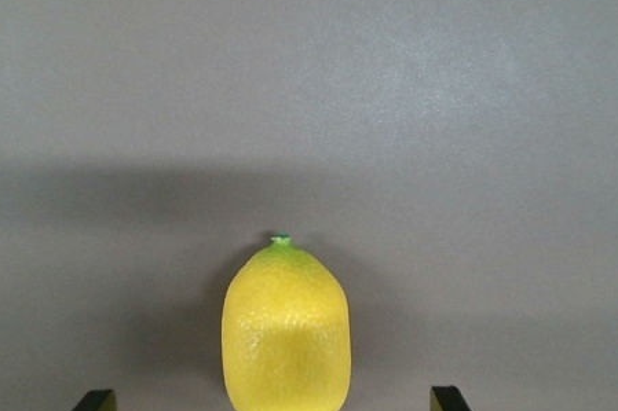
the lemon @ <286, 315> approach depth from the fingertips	5.9 centimetres
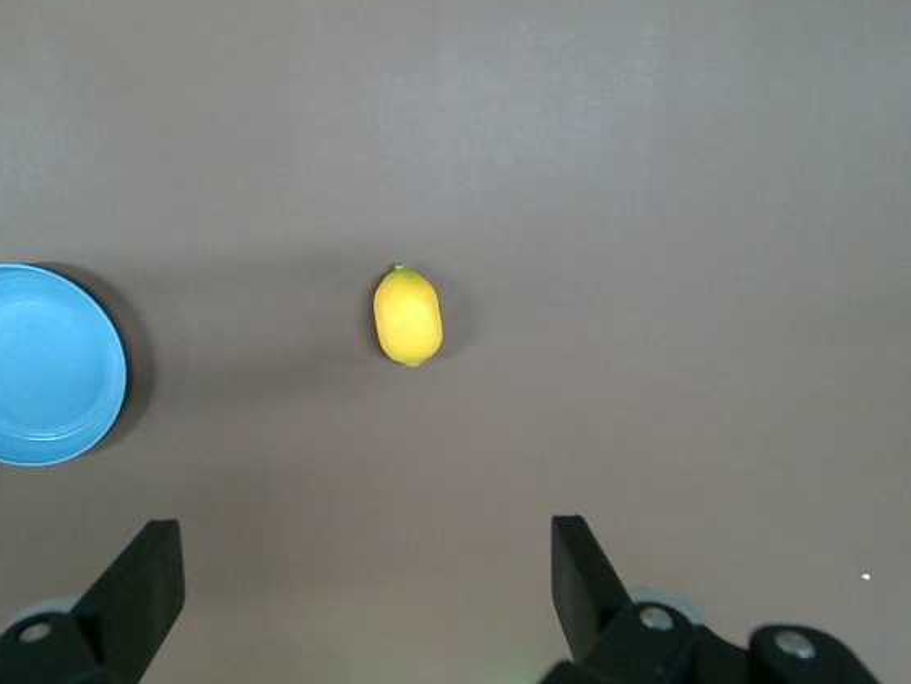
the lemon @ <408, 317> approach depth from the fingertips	38.9 centimetres
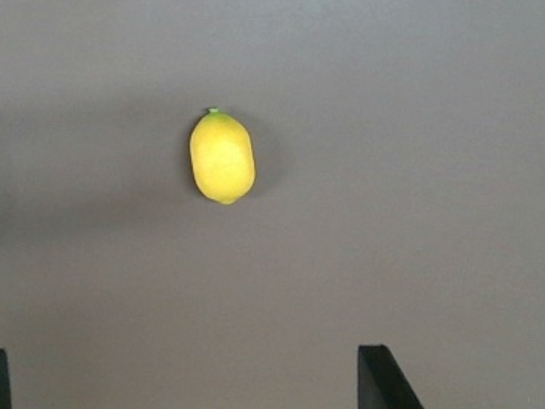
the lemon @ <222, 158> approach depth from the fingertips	38.9 centimetres
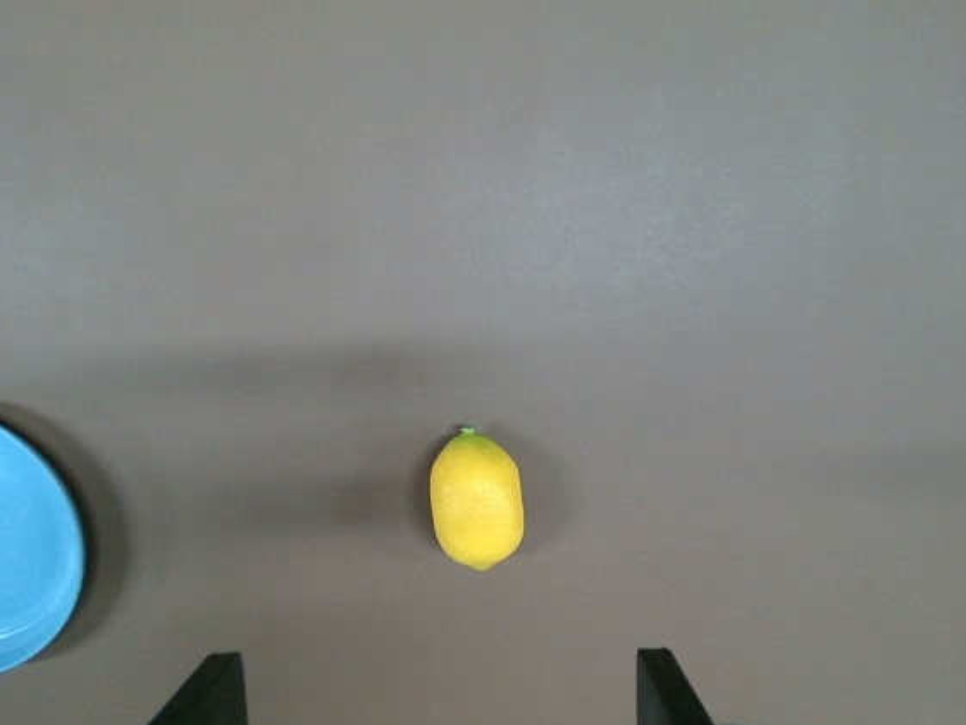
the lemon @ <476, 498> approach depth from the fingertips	24.6 centimetres
